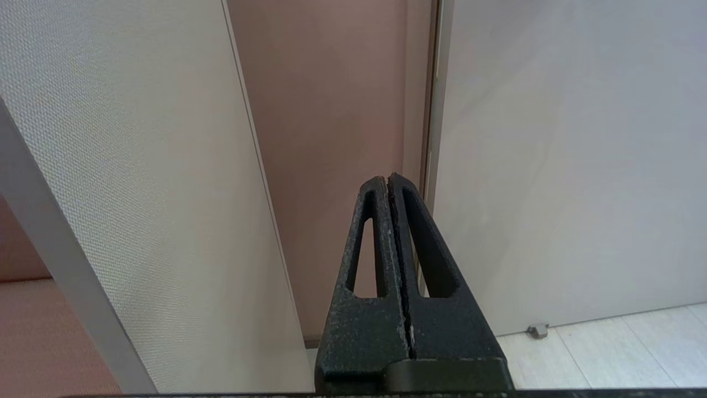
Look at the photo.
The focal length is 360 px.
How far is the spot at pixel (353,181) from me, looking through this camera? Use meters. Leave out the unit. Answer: 0.699
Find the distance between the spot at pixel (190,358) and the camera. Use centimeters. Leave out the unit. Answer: 25.4
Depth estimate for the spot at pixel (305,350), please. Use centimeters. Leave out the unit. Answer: 88.8
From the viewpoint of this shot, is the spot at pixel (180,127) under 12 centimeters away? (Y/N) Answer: N
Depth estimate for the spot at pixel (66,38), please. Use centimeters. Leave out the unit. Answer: 15.7
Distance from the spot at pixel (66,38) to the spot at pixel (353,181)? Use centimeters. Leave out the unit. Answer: 55.7
